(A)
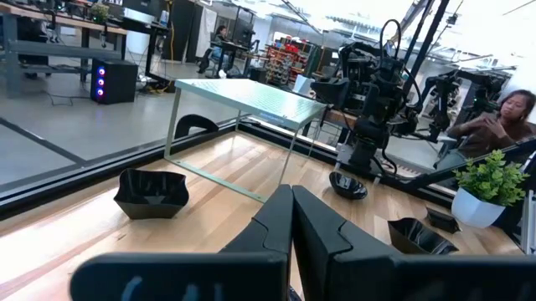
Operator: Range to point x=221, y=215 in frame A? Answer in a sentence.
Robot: The distance from the camera to point x=221, y=215 in frame A is 404 mm.
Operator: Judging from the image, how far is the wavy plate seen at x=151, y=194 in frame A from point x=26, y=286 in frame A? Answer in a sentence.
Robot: The wavy plate seen at x=151, y=194 in frame A and point x=26, y=286 in frame A are 177 mm apart.
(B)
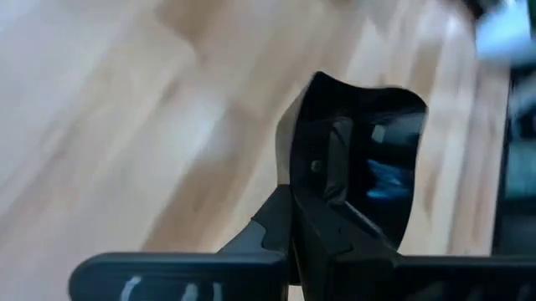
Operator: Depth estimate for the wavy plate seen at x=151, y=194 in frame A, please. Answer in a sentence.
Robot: From the lens, the wavy plate seen at x=151, y=194 in frame A is about 397 mm away.
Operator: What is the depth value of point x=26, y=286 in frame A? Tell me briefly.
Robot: Point x=26, y=286 in frame A sits 233 mm from the camera.
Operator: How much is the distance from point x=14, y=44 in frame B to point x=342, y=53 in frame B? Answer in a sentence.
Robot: Measured in 3D, the distance from point x=14, y=44 in frame B to point x=342, y=53 in frame B is 263 mm.
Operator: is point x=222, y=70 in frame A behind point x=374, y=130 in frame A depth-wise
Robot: Yes
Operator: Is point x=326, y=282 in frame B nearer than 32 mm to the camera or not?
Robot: No
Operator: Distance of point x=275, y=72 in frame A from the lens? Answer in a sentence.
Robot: Point x=275, y=72 in frame A appears at a camera distance of 4321 mm.
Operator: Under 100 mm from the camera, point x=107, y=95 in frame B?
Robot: No
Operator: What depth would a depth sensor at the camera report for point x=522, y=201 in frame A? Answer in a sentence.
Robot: The estimated depth of point x=522, y=201 in frame A from the camera is 616 mm.
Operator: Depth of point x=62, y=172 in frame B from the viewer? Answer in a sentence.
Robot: Seen from the camera, point x=62, y=172 in frame B lies at a depth of 159 mm.
